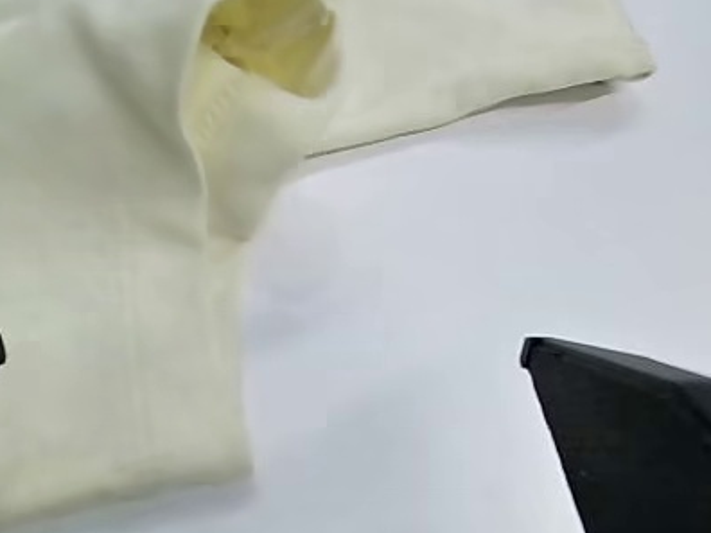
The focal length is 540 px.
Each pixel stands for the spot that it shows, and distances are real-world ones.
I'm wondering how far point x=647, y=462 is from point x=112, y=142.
about 13.1 centimeters
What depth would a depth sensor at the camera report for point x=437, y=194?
about 17.3 centimeters
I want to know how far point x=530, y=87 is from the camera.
about 20.1 centimeters
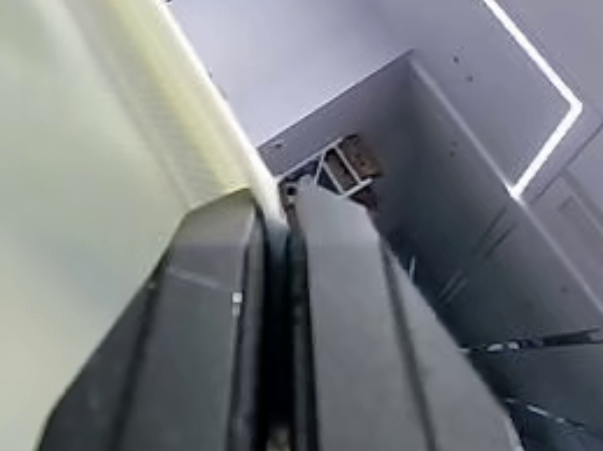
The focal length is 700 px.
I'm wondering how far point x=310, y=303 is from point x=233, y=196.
about 2.2 centimeters
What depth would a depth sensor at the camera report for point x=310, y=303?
about 7.1 centimeters
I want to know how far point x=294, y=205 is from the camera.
about 8.5 centimeters
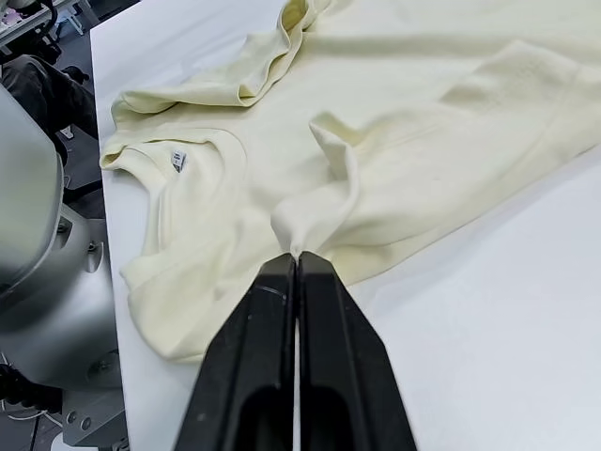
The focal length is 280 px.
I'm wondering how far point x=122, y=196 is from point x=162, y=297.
about 11.7 centimeters
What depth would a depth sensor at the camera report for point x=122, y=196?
about 21.4 centimeters
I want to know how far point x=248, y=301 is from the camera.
about 6.8 centimeters
